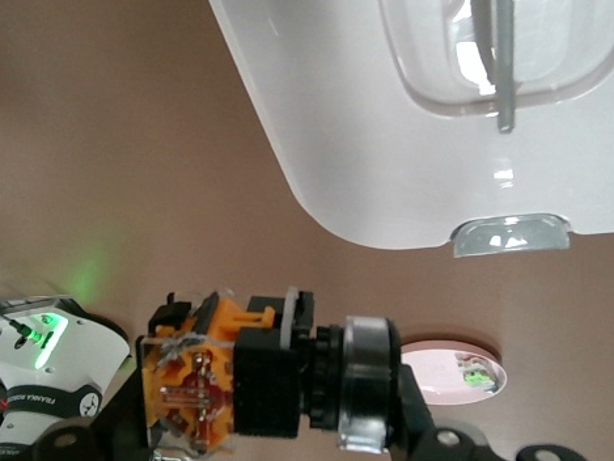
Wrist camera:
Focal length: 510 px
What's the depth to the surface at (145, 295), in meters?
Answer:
0.69 meters
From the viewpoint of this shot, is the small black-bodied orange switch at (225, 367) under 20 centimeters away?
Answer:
yes
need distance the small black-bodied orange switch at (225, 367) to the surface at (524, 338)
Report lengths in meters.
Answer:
0.62 meters
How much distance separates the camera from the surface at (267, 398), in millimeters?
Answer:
132 millimeters
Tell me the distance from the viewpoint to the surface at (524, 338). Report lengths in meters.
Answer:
0.66 meters
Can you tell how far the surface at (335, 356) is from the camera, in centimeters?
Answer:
14 centimeters
